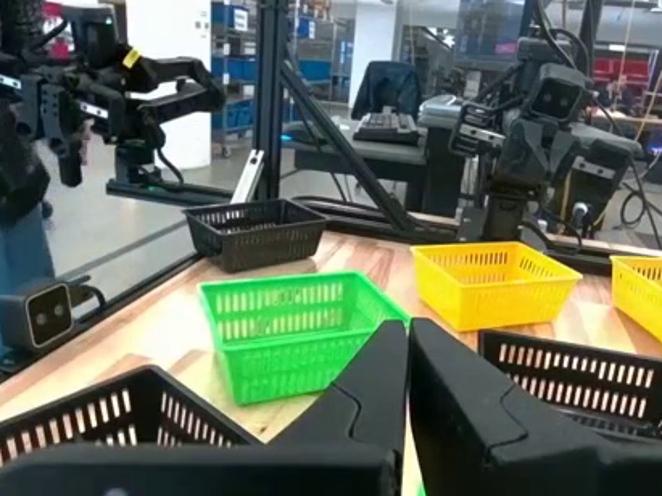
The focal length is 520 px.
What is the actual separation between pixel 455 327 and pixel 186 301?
0.28 meters

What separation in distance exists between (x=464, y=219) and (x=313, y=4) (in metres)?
3.20

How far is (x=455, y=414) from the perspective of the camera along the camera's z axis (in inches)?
2.78

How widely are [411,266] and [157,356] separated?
37.4cm

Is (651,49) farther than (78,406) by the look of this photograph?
Yes

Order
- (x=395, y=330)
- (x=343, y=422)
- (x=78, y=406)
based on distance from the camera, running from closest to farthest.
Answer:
(x=343, y=422) → (x=395, y=330) → (x=78, y=406)

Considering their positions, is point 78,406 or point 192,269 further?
point 192,269

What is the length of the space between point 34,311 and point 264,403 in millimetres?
198

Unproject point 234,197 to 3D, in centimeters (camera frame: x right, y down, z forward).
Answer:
(-14.3, -7.6, 79.0)

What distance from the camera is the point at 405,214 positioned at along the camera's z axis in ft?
2.63

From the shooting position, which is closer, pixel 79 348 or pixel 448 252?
pixel 79 348

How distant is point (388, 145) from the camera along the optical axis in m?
1.30

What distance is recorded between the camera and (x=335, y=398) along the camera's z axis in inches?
2.71

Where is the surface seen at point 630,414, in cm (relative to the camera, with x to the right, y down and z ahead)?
(22.7, 12.6, 37.9)

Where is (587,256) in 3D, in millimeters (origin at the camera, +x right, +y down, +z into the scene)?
(384, 13, 760)

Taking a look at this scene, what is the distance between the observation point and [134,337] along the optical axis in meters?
0.48

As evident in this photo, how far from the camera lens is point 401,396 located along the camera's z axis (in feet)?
0.23

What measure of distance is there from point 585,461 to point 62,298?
0.48 m

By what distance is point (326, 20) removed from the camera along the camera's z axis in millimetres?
3583

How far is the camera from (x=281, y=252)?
2.234 ft

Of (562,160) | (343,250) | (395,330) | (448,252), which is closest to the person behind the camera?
(395,330)

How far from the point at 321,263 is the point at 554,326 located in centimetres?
30.2

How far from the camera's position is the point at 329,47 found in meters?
3.63
